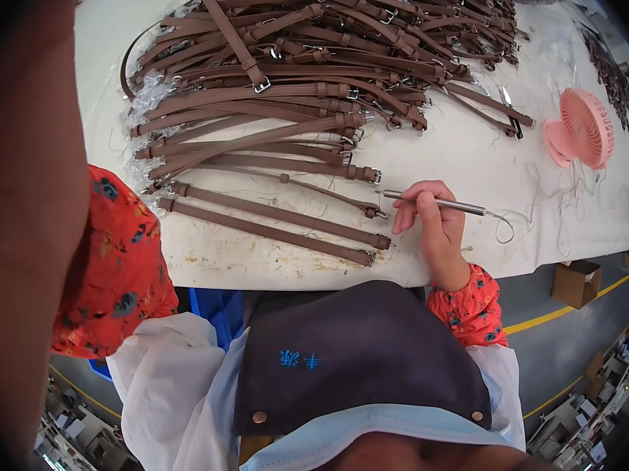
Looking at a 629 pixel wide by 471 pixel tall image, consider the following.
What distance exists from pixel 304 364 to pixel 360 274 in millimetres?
165

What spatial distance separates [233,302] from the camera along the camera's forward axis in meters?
0.808

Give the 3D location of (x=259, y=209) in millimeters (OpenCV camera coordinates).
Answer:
(-76, -36, 330)

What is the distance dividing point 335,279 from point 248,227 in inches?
5.58

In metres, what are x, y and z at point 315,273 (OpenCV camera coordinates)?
(0.001, 0.053, 0.334)

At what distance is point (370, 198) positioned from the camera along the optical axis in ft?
1.061

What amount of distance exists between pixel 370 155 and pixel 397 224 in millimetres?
107

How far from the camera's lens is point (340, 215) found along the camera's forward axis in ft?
1.071

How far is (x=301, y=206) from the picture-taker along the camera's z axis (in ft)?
1.073

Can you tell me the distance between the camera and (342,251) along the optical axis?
12.67 inches

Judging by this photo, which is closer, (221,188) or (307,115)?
(307,115)

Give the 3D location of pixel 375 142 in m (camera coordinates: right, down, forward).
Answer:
(0.086, -0.130, 0.313)

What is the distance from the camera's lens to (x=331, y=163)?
31.3cm

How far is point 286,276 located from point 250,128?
21.9 centimetres

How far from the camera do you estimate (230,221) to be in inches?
13.09

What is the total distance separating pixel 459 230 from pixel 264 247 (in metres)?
0.253

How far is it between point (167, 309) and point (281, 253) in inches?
6.94

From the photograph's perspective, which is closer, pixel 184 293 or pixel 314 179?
pixel 314 179

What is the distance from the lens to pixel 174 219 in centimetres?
33.4

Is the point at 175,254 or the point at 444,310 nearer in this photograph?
the point at 444,310

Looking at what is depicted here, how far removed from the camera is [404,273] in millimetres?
331
